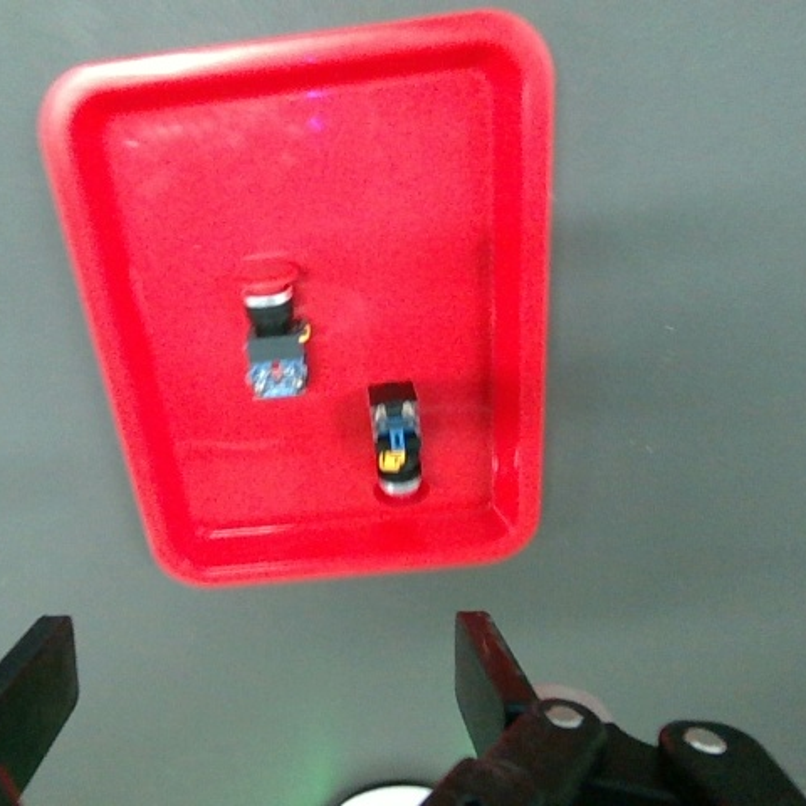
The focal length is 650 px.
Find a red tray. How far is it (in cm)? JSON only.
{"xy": [168, 252], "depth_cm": 38.9}
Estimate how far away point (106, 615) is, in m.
0.504
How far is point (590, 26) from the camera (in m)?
0.336
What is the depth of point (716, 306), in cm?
39.6
